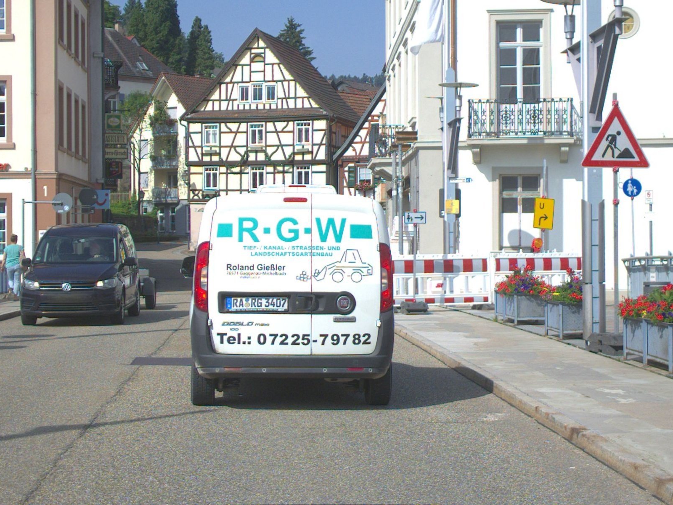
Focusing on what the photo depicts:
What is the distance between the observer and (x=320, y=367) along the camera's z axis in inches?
467

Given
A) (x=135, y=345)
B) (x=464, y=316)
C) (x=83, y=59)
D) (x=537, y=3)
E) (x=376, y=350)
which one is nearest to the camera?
(x=376, y=350)

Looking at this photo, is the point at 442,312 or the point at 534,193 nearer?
the point at 442,312

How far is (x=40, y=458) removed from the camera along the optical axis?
30.9 ft

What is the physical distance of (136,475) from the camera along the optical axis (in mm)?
8899

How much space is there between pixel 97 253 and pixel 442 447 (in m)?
18.7

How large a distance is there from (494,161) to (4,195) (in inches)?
650

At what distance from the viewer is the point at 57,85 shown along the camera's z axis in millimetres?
42950

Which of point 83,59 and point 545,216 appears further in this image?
point 83,59

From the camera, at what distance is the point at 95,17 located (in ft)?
165

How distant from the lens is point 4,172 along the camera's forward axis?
141 feet

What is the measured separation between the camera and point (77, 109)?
149 feet

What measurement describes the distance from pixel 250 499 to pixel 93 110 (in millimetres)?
42657

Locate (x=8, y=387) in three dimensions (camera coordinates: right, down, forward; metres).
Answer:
(-3.17, 1.30, 13.90)

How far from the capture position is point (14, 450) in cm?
991

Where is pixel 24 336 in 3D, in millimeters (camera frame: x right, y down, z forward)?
(-4653, 1246, 21466)

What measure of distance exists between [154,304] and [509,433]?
18472 millimetres

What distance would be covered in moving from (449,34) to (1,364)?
15244 millimetres

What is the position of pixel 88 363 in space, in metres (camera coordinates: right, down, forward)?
(-2.86, 1.27, 16.61)

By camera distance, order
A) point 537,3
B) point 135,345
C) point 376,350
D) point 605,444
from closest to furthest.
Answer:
1. point 605,444
2. point 376,350
3. point 135,345
4. point 537,3

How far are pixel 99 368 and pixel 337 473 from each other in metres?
7.41

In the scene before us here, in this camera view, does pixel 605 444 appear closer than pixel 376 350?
Yes

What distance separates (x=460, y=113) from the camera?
29589mm
